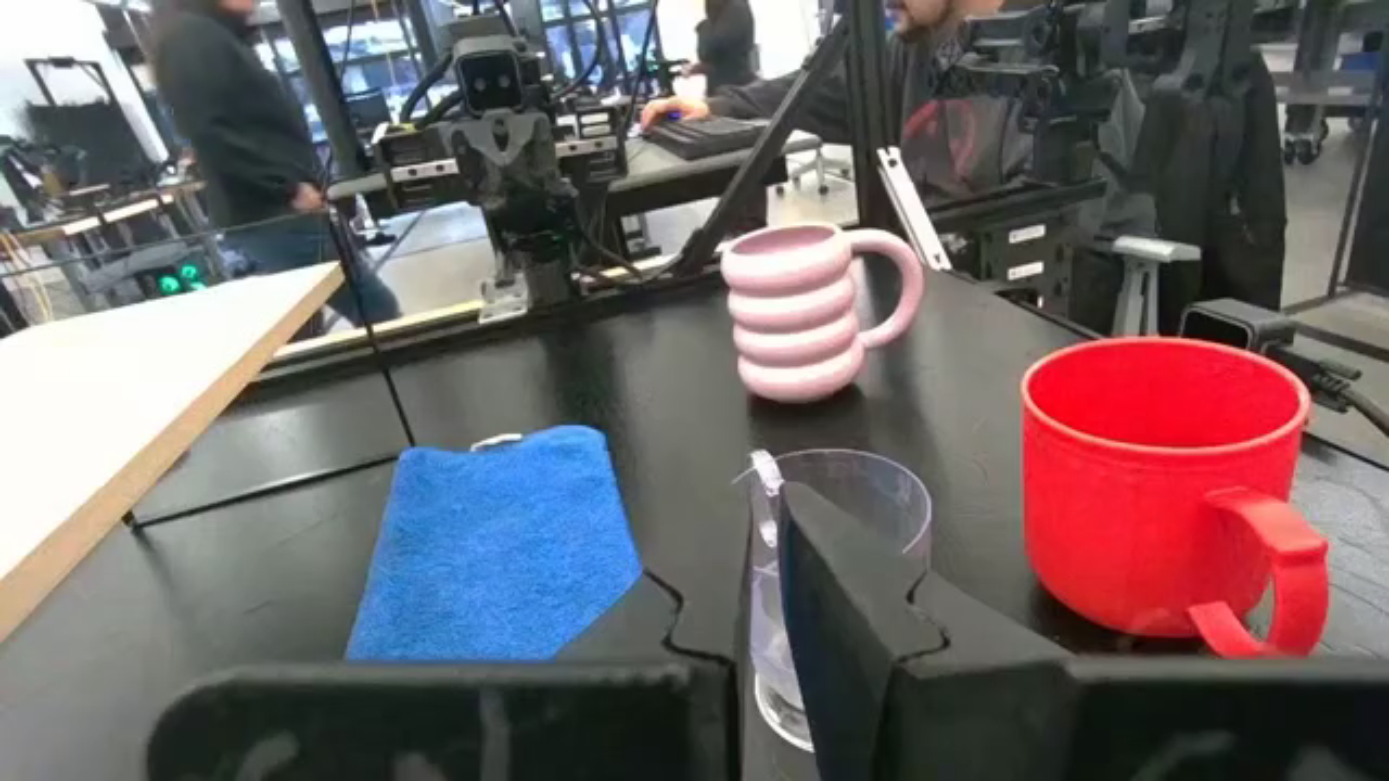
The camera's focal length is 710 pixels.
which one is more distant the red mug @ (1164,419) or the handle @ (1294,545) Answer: The red mug is the more distant one.
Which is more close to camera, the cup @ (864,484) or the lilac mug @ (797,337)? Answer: The cup, it seems.
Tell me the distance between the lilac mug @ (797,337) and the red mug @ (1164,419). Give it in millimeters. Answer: It comes to 218 mm.
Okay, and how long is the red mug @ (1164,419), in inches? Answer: Maybe 4.4 in.
